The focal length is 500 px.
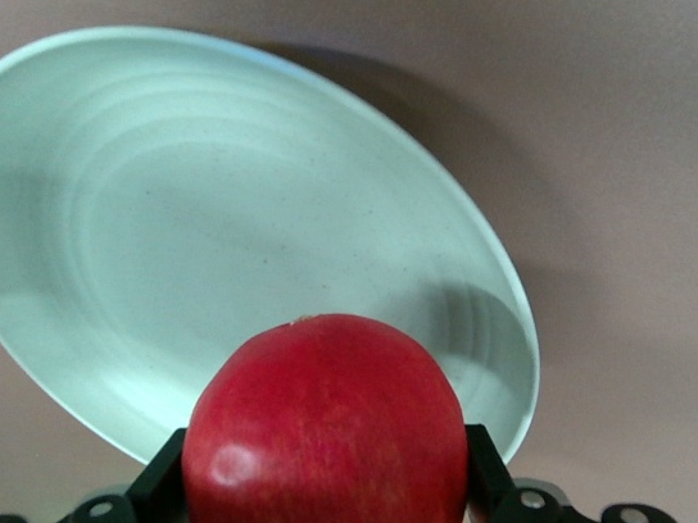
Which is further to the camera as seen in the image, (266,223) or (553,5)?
(266,223)

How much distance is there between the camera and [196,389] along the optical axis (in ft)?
0.776

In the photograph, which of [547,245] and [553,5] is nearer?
[553,5]

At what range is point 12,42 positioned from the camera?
0.168 m

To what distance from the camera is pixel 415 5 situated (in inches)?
5.01

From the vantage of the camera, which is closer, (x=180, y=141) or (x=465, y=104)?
(x=465, y=104)

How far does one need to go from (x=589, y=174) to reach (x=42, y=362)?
0.803 feet

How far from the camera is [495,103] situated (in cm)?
13.4

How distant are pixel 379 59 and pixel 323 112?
2.1 cm

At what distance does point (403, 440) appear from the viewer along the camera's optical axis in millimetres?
113

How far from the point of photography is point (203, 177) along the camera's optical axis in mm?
169

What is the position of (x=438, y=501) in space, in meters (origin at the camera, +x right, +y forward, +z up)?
(0.021, 0.115, -0.057)

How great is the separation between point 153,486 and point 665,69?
6.44 inches

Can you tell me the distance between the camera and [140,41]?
131mm

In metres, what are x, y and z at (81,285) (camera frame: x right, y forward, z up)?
(-0.114, 0.215, -0.010)

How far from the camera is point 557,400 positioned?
0.614ft

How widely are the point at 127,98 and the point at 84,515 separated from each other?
0.118 meters

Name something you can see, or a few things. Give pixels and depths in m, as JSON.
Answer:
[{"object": "fruit", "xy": [331, 442], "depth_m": 0.109}]
